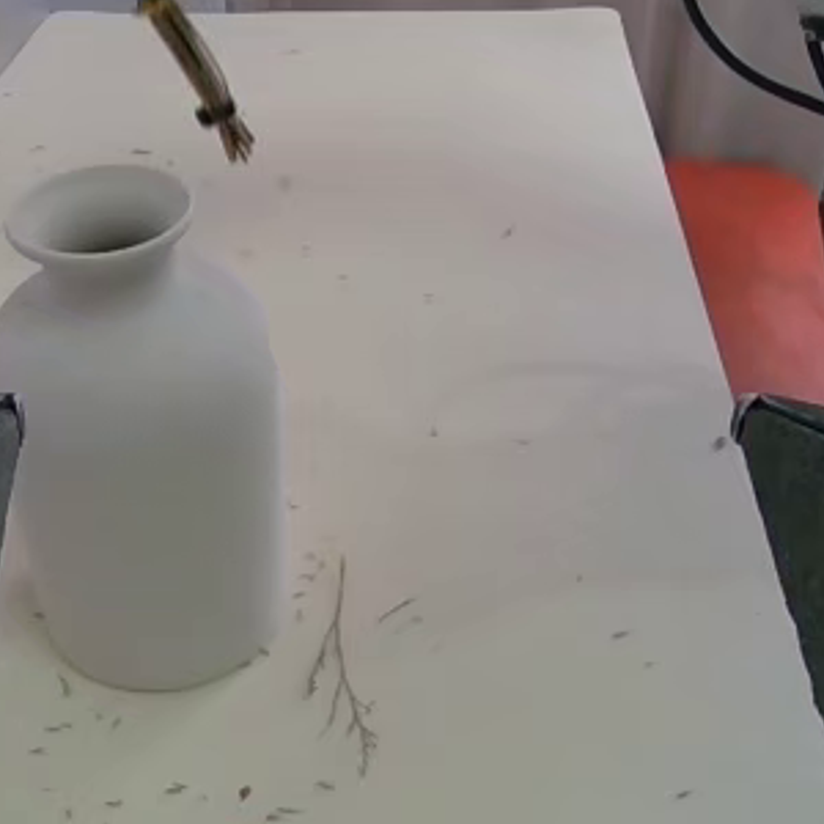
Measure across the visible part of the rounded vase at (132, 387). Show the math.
Real size ≈ 14.7 cm
Edges: (77, 171), (207, 683)
Size in the image = √((207 − 77)² + (683 − 171)²) = 528 px
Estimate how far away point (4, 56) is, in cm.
72.2
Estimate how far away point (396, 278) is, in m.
0.481
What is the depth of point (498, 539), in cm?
35.1
